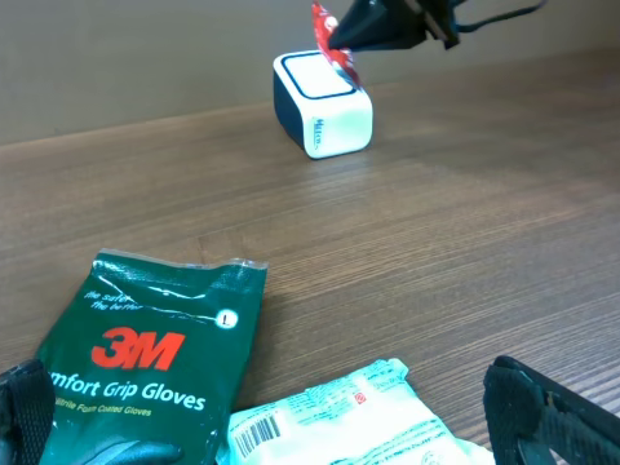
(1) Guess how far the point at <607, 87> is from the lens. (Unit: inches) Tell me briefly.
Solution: Along the camera's viewing axis, the point at <607, 87> is 27.4 in out.
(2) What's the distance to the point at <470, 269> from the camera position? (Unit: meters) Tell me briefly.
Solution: The point at <470, 269> sits 0.352 m from the camera.
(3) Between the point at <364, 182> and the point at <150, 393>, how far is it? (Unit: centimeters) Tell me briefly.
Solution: As the crow flies, the point at <150, 393> to the point at <364, 182> is 30.5 cm.
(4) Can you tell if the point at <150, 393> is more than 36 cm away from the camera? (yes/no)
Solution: No
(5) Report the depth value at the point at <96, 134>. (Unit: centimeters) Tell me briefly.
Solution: Along the camera's viewing axis, the point at <96, 134> is 52.5 cm out.
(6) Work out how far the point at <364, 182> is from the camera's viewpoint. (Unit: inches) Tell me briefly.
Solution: The estimated depth of the point at <364, 182> from the camera is 17.8 in.
